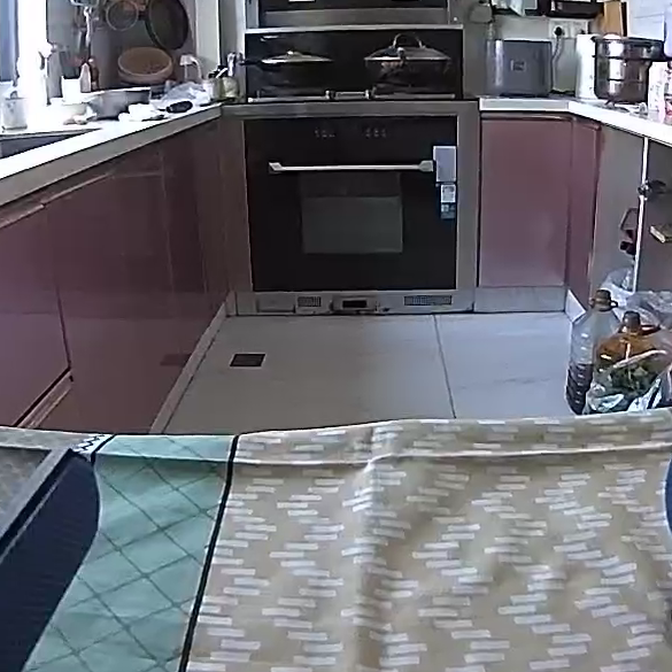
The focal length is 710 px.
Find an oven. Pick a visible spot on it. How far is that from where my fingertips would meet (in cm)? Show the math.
Where the fingertips would meet: at (380, 435), depth ≈ 13.1 cm
Oven: at (360, 193), depth ≈ 251.1 cm
Ahead = object depth − fingertip depth = 251.1 − 13.1 = 238.0 cm
Right of the fingertips ≈ -7.5 cm
Down from the fingertips ≈ -23.8 cm
Total distance = √(ahead² + right² + down²) = √(238.0² + (-7.5)² + (-23.8)²) = 239.3 cm
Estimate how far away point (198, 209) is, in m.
2.284
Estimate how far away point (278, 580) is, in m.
0.296
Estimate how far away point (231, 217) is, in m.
2.505
